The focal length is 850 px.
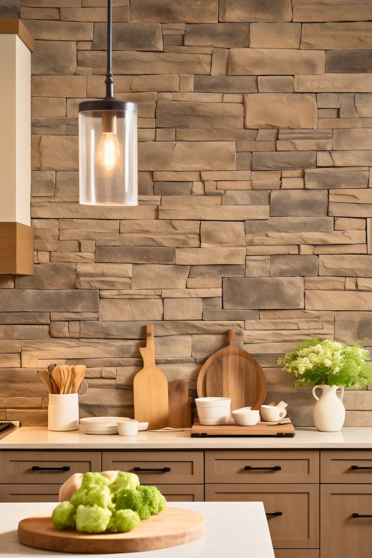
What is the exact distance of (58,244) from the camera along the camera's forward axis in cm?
423

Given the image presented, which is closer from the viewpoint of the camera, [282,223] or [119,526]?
[119,526]

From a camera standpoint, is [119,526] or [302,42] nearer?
[119,526]

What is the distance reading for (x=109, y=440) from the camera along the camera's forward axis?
3.77m

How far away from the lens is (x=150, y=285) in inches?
167

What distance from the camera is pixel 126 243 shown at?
423cm

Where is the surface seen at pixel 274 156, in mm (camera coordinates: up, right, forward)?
(615, 444, 4230)

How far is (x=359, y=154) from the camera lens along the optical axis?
167 inches

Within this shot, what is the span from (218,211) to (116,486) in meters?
2.15

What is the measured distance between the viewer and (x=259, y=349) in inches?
166

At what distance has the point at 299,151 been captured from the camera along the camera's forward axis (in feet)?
13.9

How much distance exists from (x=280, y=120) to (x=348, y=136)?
350 millimetres

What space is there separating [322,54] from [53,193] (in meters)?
1.52

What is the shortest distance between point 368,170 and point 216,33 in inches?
40.5

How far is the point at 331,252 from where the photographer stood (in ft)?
13.9

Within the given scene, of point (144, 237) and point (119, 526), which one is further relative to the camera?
point (144, 237)

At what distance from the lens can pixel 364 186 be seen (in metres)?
4.23

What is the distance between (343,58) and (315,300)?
122 centimetres

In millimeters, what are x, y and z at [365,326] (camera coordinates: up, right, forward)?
(-238, 897, 4233)

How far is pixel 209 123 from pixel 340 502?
190 centimetres

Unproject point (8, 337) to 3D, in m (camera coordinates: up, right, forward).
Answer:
(-0.29, -0.88, 4.23)
